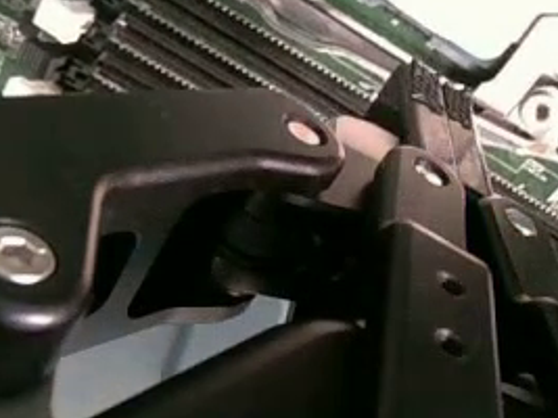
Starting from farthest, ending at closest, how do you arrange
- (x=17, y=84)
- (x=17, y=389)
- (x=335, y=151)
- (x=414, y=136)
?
(x=17, y=84) > (x=414, y=136) > (x=335, y=151) > (x=17, y=389)

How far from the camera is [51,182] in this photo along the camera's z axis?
8.7 centimetres

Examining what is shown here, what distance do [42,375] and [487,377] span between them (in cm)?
4.4

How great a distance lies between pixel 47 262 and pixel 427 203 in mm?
57

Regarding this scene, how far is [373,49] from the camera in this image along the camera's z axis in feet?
0.60

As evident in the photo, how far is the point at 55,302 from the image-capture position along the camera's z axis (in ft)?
0.24

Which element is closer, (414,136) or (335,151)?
(335,151)

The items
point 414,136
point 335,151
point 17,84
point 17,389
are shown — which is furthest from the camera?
point 17,84

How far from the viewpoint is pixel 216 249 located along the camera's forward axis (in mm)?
117

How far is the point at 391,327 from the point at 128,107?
43 mm

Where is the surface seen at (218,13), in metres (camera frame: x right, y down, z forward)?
(-0.013, -0.042, 0.183)

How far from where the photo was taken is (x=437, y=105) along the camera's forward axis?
15.4 cm

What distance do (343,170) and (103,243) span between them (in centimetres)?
4.1

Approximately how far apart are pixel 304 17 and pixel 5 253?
0.385 feet

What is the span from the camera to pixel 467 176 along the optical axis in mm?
137

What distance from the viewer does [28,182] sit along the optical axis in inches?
3.36

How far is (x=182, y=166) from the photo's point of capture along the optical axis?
0.10 meters

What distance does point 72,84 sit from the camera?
0.18 m

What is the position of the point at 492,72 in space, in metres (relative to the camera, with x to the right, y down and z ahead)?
(0.046, -0.029, 0.178)

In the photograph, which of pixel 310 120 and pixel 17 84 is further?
pixel 17 84

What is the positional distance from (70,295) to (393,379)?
3.1 centimetres

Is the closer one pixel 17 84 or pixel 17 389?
pixel 17 389

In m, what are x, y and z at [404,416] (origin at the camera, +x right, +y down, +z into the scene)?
(0.011, 0.019, 0.074)
